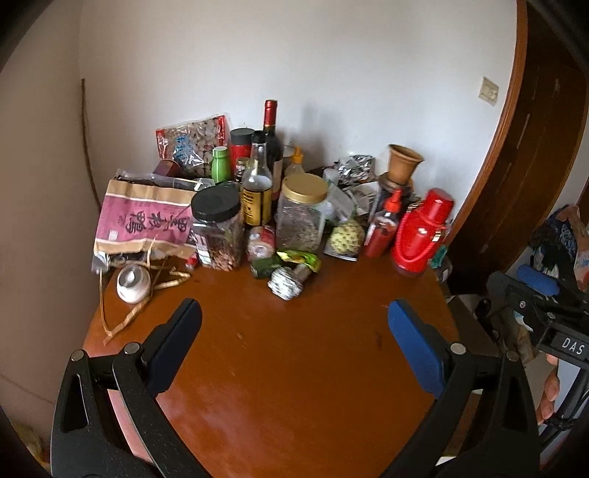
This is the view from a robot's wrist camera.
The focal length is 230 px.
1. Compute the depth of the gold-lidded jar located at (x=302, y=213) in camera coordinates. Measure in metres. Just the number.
0.407
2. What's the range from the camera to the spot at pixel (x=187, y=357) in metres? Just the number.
0.295
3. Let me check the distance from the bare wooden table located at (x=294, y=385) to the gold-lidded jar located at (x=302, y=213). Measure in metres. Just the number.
0.292
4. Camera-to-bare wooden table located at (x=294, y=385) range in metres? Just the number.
0.286
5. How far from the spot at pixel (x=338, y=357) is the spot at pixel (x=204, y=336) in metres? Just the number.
0.223
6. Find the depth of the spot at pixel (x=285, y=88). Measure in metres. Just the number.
0.493
